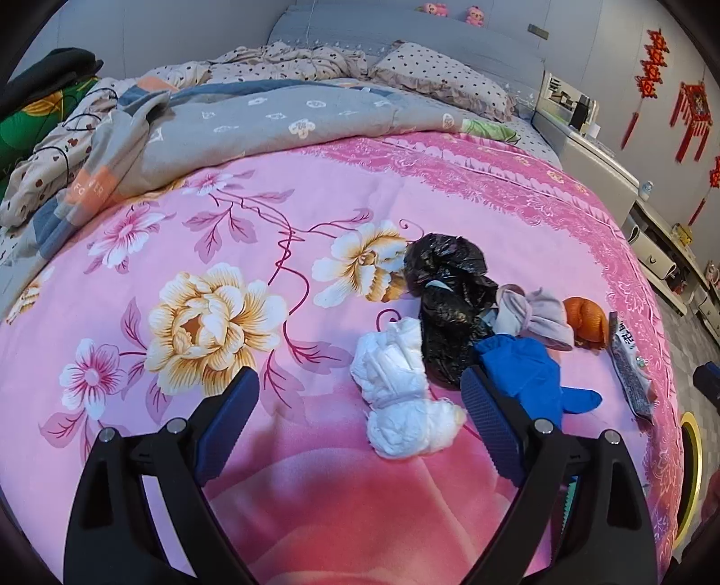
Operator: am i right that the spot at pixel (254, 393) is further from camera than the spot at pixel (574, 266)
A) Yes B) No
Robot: B
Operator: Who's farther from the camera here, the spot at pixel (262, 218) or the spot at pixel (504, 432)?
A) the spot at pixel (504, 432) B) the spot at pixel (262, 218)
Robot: B
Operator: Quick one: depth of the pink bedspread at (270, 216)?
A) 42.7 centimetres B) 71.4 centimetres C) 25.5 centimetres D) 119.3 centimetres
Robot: C
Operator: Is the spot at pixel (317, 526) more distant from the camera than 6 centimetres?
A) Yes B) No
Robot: A
